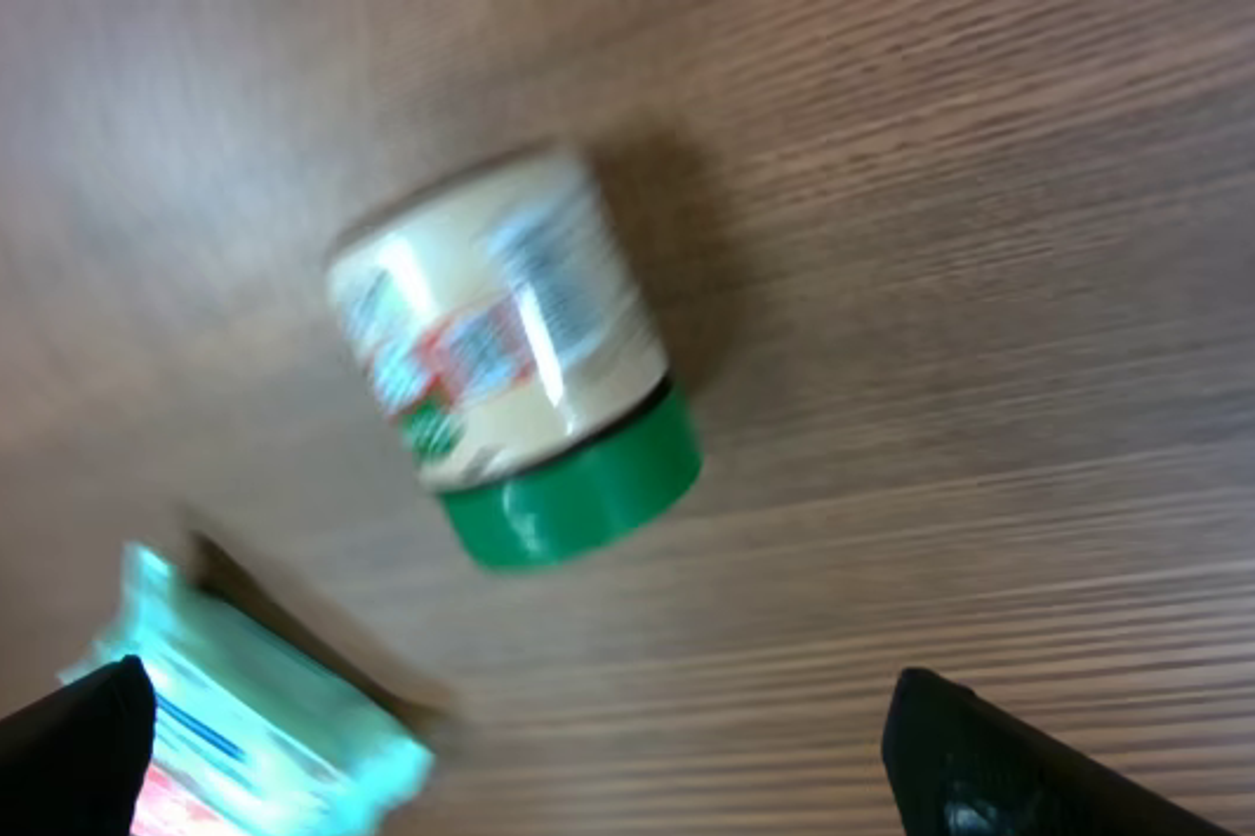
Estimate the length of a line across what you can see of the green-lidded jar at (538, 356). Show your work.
Real size ≈ 6.2 cm
Edges: (389, 418), (646, 312)
Size in pixels = √((646 − 389)² + (418 − 312)²) = 278 px
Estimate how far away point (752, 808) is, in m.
0.260
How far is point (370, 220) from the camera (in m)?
0.226
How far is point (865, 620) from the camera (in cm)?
22.8
